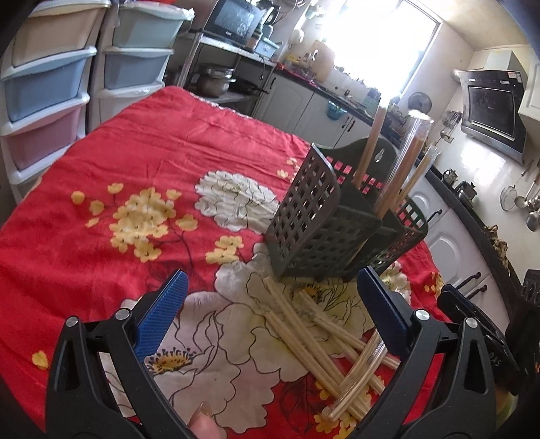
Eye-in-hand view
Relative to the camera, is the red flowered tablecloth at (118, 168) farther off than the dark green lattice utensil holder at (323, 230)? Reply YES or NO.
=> YES
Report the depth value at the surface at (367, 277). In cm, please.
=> Approximately 9.5 cm.
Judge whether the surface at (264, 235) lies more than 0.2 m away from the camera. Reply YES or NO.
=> YES
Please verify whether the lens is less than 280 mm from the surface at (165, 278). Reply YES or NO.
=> YES
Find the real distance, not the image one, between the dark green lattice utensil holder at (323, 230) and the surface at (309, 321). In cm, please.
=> Roughly 9.2 cm in a straight line.
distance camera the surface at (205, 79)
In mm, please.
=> 998 mm or so.
